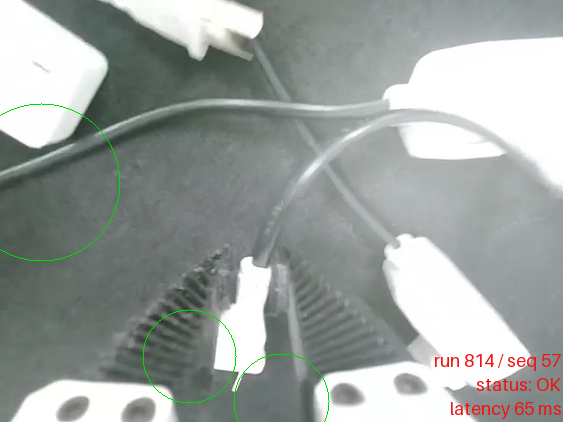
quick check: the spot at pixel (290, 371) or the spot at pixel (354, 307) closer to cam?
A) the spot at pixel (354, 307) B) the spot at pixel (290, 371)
A)
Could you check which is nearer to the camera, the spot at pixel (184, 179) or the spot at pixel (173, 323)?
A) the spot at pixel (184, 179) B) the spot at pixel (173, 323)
B)
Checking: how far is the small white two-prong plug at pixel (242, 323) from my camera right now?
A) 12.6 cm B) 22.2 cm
A)
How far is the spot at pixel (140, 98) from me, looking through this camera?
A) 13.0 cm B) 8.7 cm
A)
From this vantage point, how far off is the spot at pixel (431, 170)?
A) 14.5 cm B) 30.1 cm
A)
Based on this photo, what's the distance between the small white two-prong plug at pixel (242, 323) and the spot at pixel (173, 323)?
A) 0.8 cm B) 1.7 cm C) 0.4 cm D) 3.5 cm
D)
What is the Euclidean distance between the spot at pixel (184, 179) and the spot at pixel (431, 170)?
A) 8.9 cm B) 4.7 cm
A)
